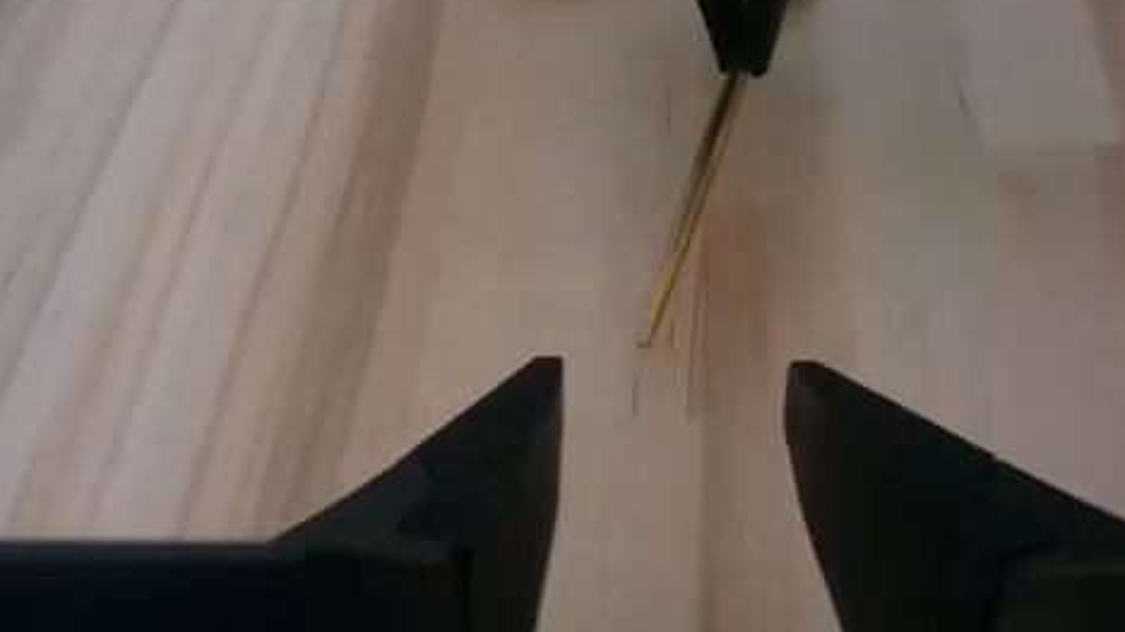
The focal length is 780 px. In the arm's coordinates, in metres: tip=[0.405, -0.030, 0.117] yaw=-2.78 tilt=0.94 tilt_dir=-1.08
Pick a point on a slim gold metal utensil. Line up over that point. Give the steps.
Slim gold metal utensil: pixel (727, 104)
Where the gripper would land: (737, 583)
Offset right in the image ≈ 0.010 m
Offset up in the image ≈ 0.160 m
Image right, in the arm's axes = (cos(yaw), sin(yaw)) = (cos(-2.78), sin(-2.78)) = (-0.935, -0.354)
Image up, in the arm's axes = (-sin(yaw), cos(yaw)) = (0.354, -0.935)
Move = offset right * image right + offset up * image up = 0.010 * (-0.935, -0.354) + 0.160 * (0.354, -0.935) = (0.047, -0.153) m
Goal = tip + move = (0.405, -0.030) + (0.047, -0.153) = (0.452, -0.183) m
Length of the move = sqrt(0.047^2 + (-0.153)^2) = 0.160 m
Lined up already (within 0.02 m)? 0.160 >= 0.02, so no
